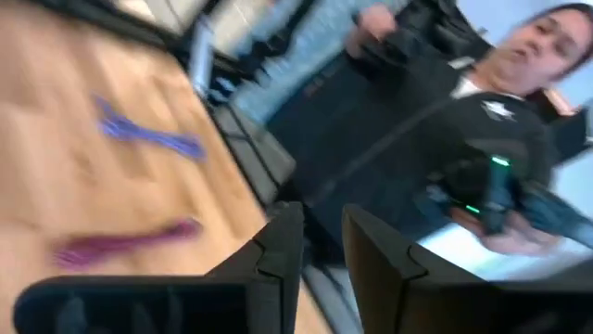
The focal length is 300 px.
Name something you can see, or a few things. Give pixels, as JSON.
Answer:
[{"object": "person", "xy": [482, 121]}]

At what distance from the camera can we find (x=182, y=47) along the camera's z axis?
2.094ft

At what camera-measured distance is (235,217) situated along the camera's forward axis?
19.37 inches

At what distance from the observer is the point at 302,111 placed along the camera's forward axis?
2414 mm

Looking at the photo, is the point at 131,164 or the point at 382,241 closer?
the point at 382,241

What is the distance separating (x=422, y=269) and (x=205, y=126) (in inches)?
22.64

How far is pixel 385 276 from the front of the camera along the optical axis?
0.066m

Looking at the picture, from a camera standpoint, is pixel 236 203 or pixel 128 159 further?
pixel 236 203

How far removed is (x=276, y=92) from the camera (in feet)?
7.927

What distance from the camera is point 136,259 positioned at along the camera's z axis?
0.328 meters

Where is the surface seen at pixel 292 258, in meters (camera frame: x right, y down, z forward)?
(-0.001, 0.020, 0.067)

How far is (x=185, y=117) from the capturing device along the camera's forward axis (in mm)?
554

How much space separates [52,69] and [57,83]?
2.7 centimetres

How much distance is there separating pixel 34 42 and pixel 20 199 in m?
0.251

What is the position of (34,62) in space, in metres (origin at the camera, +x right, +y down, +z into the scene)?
(-0.338, -0.137, 0.381)

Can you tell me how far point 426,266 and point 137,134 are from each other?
0.455 metres

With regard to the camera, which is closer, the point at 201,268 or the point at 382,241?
the point at 382,241

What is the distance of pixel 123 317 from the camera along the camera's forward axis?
3.5 centimetres
